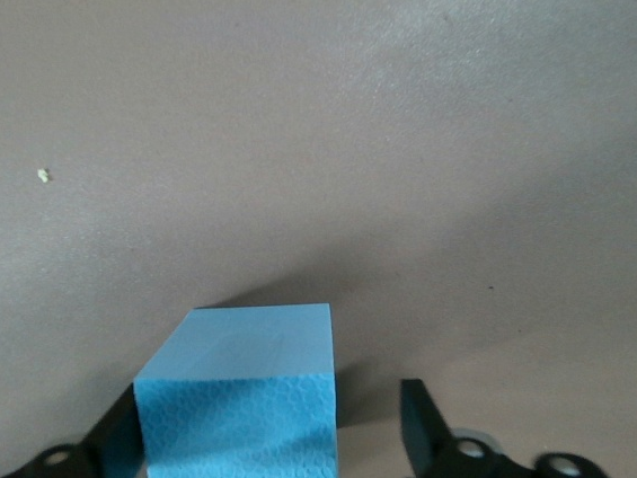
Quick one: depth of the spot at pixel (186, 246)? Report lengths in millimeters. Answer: It's roughly 179mm from the lens.
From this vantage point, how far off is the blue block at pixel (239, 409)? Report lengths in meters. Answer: 0.12m from the camera.
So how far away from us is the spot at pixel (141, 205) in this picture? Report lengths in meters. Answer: It's about 0.18m away.
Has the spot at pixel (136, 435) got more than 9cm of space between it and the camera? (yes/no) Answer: Yes
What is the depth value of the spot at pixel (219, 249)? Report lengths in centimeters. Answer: It's 18cm away.
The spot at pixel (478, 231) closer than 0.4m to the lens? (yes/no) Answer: Yes
